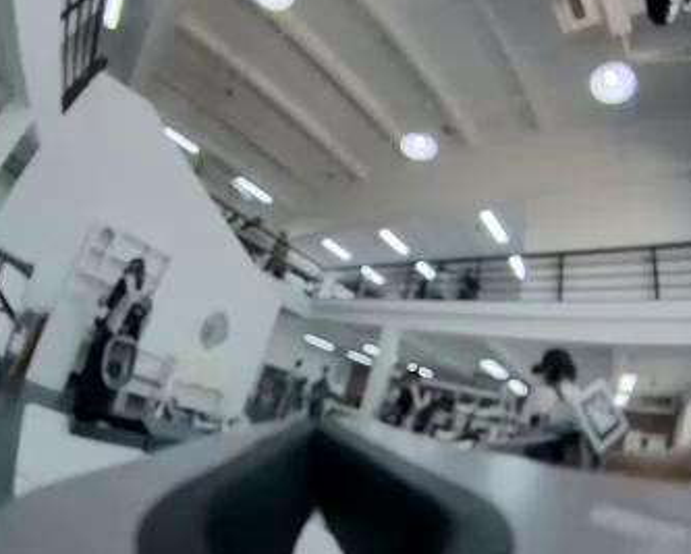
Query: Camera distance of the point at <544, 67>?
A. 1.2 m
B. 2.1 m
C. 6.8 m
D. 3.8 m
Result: D
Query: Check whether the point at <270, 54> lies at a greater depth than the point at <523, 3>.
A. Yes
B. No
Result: A
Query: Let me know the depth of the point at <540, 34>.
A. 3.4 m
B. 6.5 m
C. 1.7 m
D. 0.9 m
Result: A
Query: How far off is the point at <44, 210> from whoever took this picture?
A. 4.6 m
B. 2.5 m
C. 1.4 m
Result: B
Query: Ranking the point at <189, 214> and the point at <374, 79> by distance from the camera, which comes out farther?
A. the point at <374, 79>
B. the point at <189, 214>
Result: A
